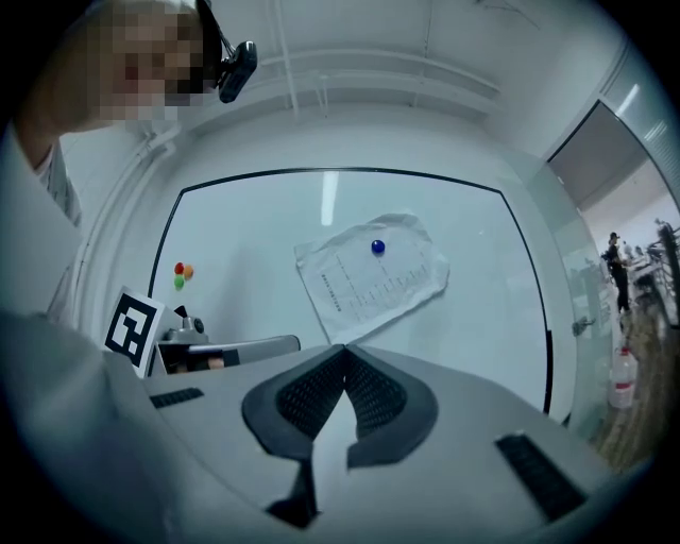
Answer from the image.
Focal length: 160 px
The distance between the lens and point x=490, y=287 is three hundred twenty-six millimetres.
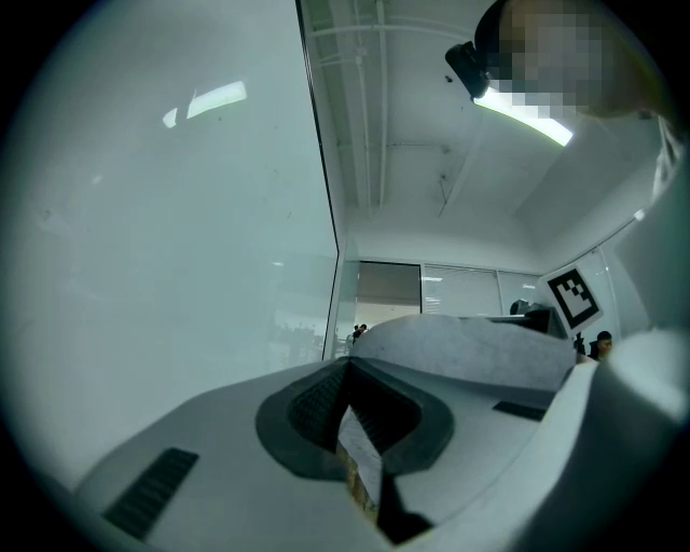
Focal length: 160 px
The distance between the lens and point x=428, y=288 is two thousand one hundred ninety-six millimetres.
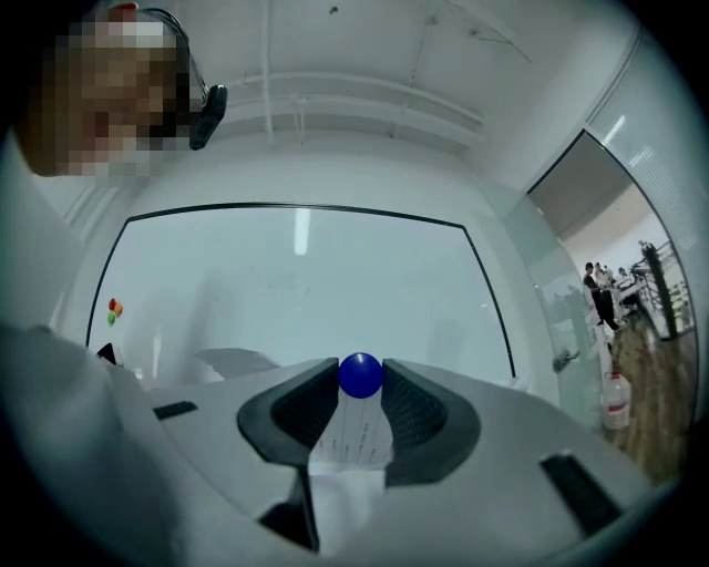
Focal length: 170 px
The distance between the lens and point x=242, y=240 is three hundred thirty millimetres.
